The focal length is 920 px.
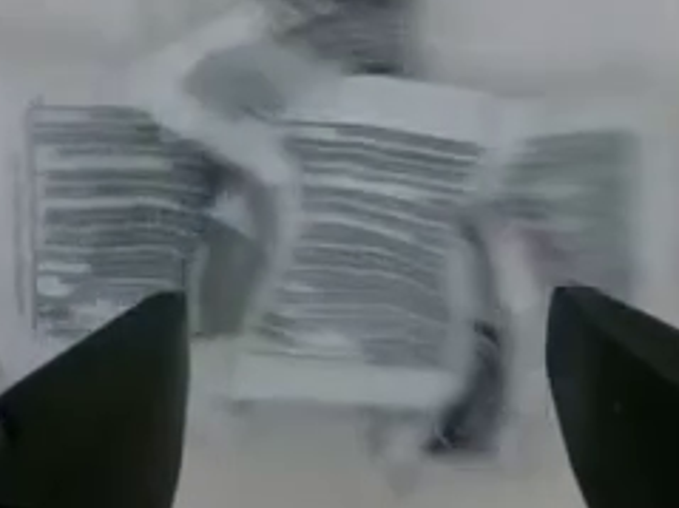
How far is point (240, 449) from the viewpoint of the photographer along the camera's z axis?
0.175m

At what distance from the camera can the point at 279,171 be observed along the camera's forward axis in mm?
152

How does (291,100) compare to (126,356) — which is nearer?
(126,356)

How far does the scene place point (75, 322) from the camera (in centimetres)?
16.5

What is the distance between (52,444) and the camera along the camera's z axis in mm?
67

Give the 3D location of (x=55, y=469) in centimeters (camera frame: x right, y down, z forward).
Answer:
(-2.0, 1.5, 6.4)

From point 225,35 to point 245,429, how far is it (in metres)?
0.073

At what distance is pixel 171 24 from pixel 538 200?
0.073 metres

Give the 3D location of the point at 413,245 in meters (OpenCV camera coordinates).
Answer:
(0.013, -0.002, 0.164)

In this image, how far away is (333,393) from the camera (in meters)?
0.171

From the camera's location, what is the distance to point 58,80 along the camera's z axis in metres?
0.153

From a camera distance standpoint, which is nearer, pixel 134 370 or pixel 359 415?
pixel 134 370

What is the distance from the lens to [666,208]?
0.170 meters

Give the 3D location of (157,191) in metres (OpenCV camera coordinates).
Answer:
(-0.032, -0.011, 0.157)

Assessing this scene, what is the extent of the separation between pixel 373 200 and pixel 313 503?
0.062m

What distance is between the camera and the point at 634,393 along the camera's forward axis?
3.45 inches

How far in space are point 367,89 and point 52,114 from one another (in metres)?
0.055

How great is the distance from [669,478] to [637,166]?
0.096 metres

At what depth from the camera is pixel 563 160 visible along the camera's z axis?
16.9 cm

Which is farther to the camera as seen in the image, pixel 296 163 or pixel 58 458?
pixel 296 163
